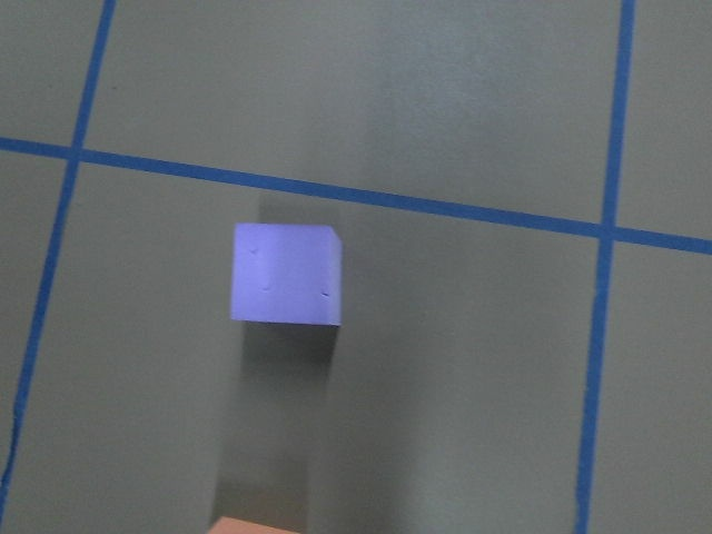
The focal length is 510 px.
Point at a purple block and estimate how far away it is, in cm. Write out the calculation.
Location: (285, 264)
Edges: (285, 322), (288, 225)
Size in the image = sqrt((288 - 285)^2 + (322 - 225)^2) = 97 px
Actual size ≈ 6.0 cm
Distance from the camera = focal length * actual size / size in the image = 510 * 6.0 / 97 = 31.5 cm
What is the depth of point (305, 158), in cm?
38.8
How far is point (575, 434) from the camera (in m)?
0.351
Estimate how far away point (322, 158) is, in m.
0.387
